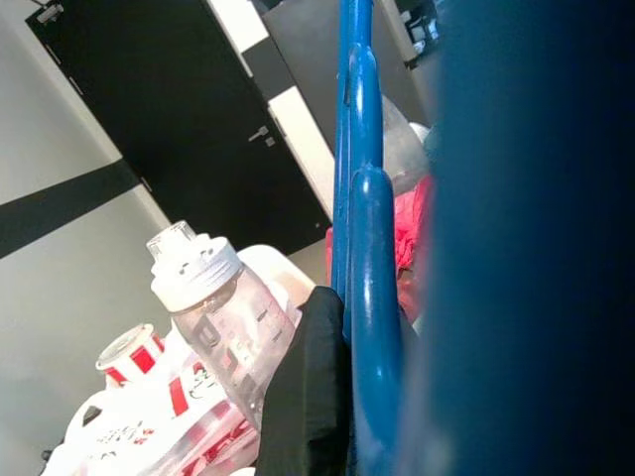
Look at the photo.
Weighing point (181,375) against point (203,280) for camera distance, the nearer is point (203,280).
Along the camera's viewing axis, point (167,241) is 0.289 m out.
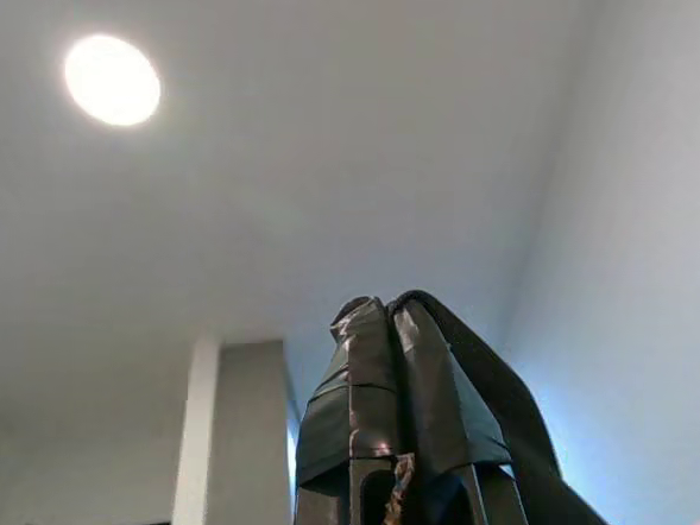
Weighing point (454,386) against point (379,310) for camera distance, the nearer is point (454,386).
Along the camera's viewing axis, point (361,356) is 0.075 m out.
